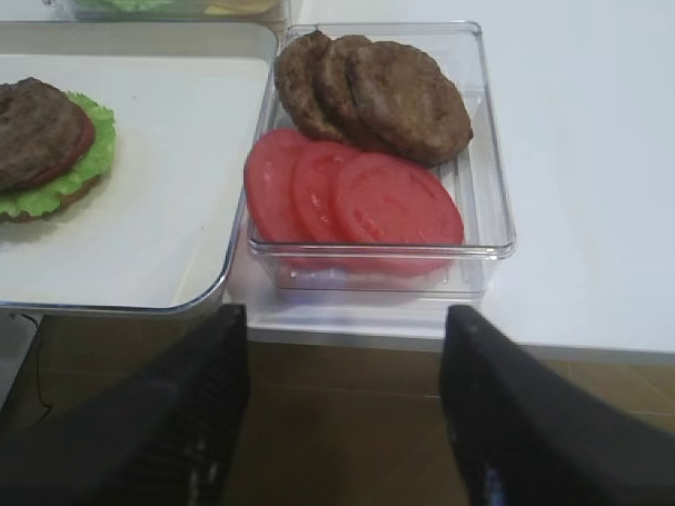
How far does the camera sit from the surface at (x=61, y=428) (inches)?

Around 2.7 in.

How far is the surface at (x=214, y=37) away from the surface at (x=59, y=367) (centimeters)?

That's roughly 98.9 cm.

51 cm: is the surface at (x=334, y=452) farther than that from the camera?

Yes.

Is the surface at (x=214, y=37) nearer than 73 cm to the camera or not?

Yes.

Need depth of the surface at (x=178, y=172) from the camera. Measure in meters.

I'd say 0.363 m.

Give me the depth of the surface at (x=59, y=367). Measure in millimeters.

I'd estimate 1175 mm.

